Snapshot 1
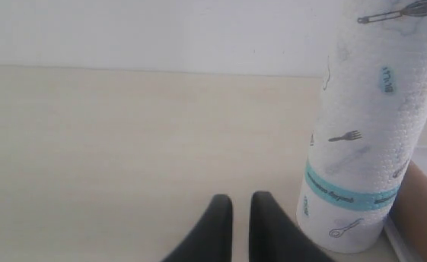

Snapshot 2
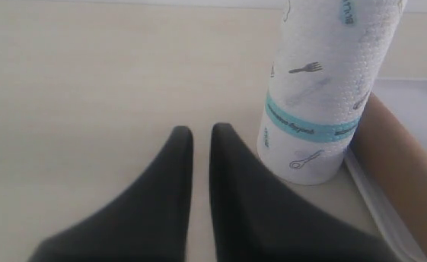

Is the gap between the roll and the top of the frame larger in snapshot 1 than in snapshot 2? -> yes
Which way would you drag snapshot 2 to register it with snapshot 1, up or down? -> down
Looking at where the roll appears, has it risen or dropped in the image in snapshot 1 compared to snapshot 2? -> dropped
